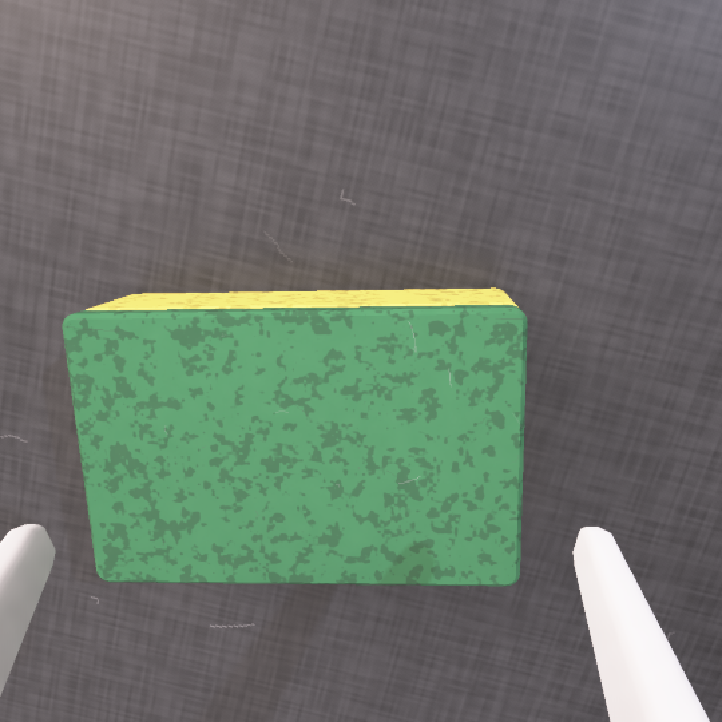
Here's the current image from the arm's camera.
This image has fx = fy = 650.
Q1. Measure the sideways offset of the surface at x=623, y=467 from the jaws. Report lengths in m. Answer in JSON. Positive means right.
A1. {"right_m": 0.071}

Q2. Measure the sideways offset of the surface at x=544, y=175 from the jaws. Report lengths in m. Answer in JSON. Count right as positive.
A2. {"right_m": 0.048}

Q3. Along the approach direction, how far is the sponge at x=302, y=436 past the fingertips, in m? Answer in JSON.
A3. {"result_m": 0.034}

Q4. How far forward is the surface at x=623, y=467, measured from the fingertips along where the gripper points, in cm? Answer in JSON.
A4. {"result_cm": 5.2}

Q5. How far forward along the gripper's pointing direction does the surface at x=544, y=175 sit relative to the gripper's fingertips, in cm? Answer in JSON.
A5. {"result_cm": 8.2}

